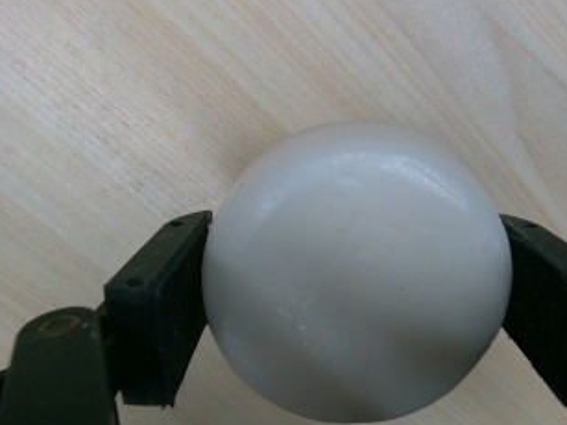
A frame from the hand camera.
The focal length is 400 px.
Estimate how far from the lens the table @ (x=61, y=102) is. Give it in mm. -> 134
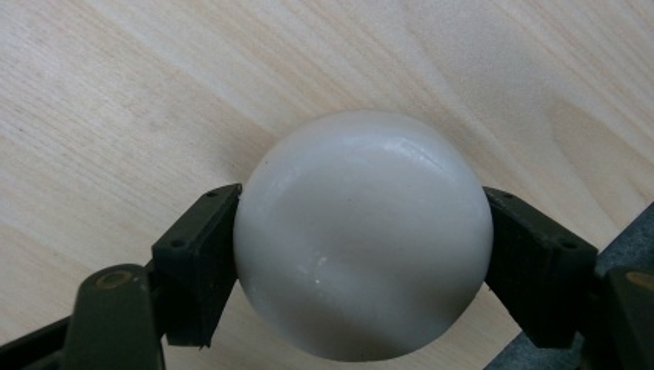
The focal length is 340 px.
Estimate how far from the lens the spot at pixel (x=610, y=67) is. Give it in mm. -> 111
